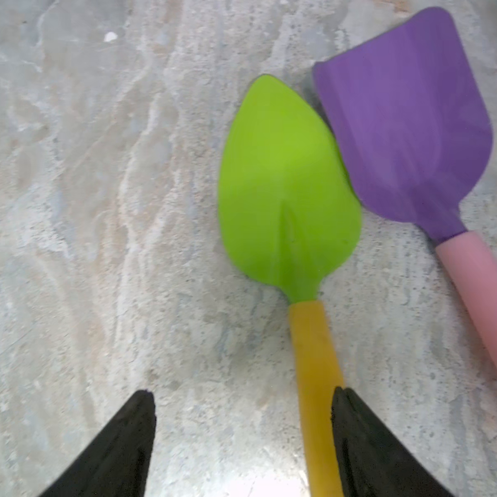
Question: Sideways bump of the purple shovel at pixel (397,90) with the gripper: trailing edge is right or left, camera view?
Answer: left

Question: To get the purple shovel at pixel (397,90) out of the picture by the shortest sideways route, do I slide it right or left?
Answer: right

